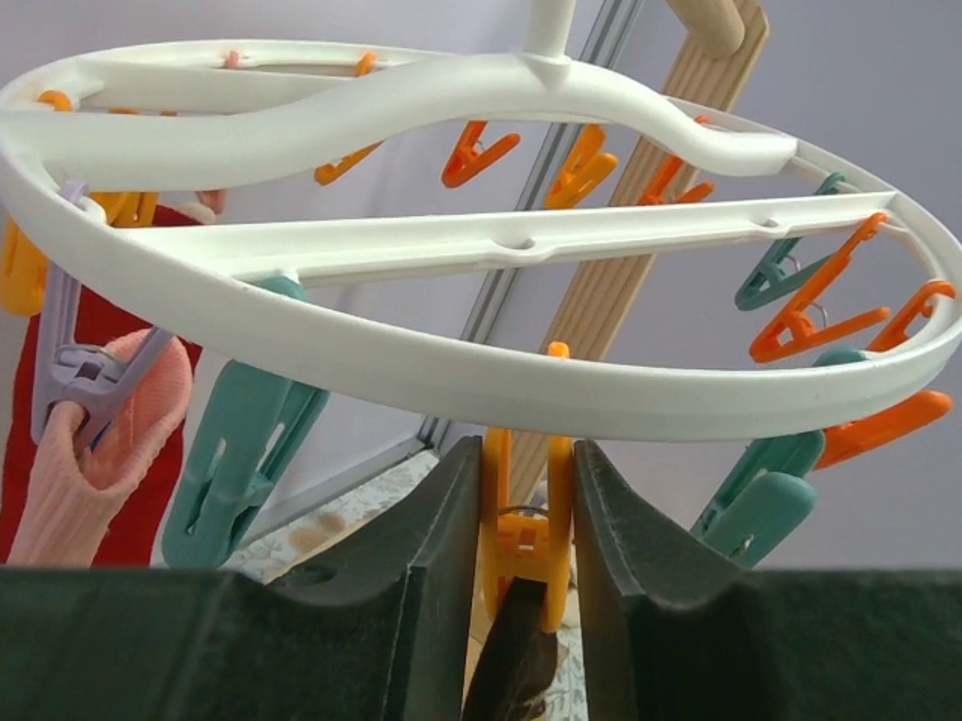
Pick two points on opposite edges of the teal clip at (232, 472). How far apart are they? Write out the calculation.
True span: about 2.1 cm
Opposite edges: (189, 456), (273, 488)
Apparent span = sqrt((273 - 189)^2 + (488 - 456)^2) = 90 px
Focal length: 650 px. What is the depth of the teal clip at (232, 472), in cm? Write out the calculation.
Distance from the camera = focal length * true span / apparent span = 650 * 2.1 / 90 = 15.2 cm
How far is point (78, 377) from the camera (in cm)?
16.6
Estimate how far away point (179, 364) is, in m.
0.191
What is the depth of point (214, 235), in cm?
13.7
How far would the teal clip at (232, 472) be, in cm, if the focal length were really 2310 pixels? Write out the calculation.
Distance from the camera = focal length * true span / apparent span = 2310 * 2.1 / 90 = 53.9 cm
